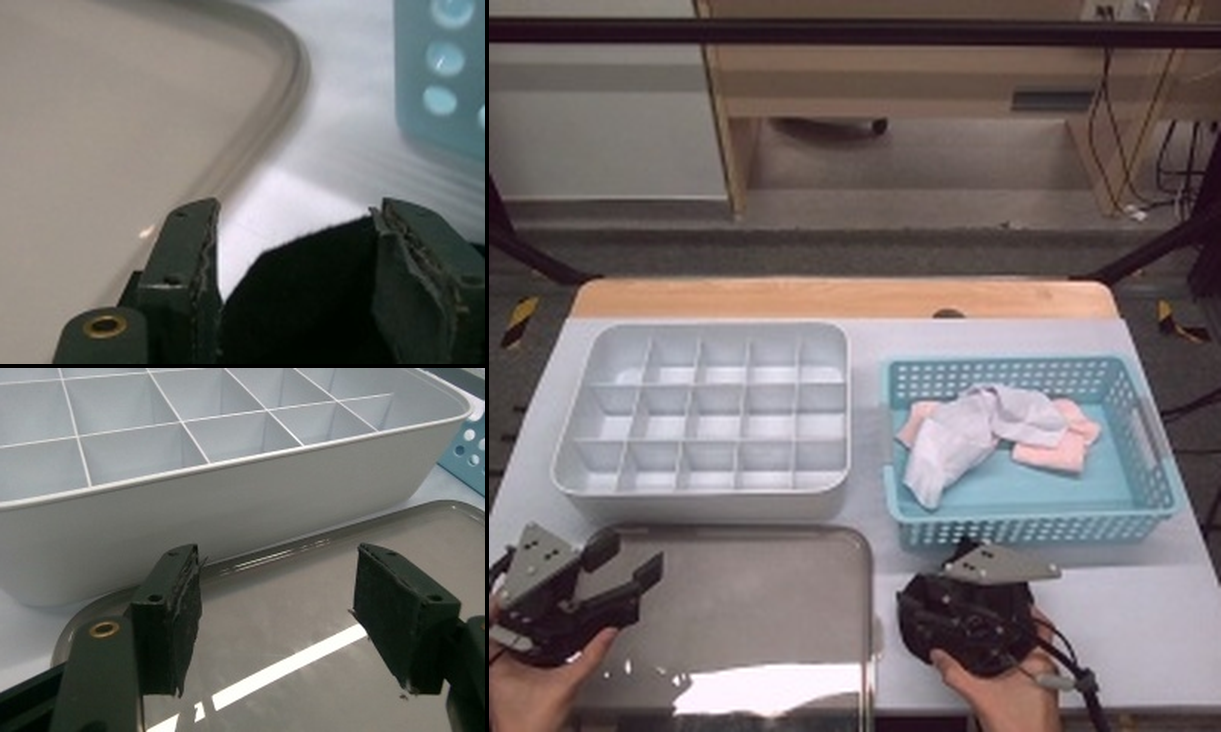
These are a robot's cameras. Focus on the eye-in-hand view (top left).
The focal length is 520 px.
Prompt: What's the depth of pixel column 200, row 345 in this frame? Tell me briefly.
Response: From the viewpoint of this photo, pixel column 200, row 345 is 7.6 centimetres away.

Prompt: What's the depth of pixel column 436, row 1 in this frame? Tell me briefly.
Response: From the viewpoint of this photo, pixel column 436, row 1 is 11.2 centimetres away.

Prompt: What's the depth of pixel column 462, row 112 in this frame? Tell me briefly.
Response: From the viewpoint of this photo, pixel column 462, row 112 is 13.4 centimetres away.

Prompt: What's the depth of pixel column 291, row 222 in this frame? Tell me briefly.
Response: From the viewpoint of this photo, pixel column 291, row 222 is 15.1 centimetres away.

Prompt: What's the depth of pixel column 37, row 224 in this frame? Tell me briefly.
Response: From the viewpoint of this photo, pixel column 37, row 224 is 16.8 centimetres away.

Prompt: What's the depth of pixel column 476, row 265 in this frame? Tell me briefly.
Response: From the viewpoint of this photo, pixel column 476, row 265 is 7.6 centimetres away.

